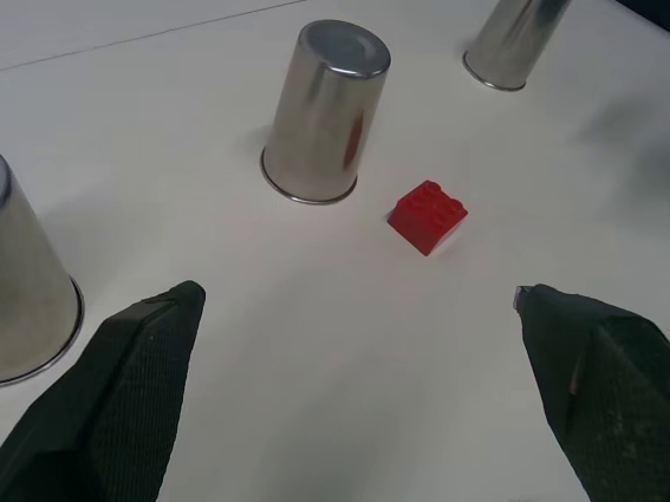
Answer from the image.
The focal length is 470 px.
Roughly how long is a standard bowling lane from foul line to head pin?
about 18 m (60 ft)
Would you say the point at (18, 321) or the point at (513, 23) is farther from the camera?
It would be the point at (513, 23).
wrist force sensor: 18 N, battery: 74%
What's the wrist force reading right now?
18 N
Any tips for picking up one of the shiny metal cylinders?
grip the sides gently, they may slip
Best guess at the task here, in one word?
manipulation
I need to know which of the point at (636, 419) and the block at (429, 215) is farther from the camera.
That would be the block at (429, 215).
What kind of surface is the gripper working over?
a plain white tabletop
Assess if the point at (547, 376) is at a larger distance from the camera than the point at (454, 241).
no
What's the camera depth reading for the point at (329, 145) in inches?
It's 9.9in away.
